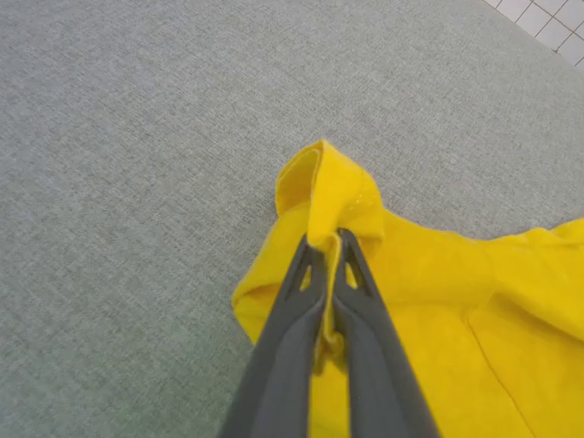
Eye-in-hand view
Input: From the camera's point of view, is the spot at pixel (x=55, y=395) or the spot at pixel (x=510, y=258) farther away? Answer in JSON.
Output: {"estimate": "spot at pixel (x=510, y=258)"}
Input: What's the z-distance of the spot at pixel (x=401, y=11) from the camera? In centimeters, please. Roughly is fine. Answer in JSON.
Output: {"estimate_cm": 26}
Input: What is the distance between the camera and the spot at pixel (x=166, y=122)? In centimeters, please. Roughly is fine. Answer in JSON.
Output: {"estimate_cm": 17}
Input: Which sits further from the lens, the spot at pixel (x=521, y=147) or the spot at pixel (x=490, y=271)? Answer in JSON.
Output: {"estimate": "spot at pixel (x=521, y=147)"}
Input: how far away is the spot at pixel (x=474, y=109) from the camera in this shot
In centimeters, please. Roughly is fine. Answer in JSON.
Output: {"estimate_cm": 22}
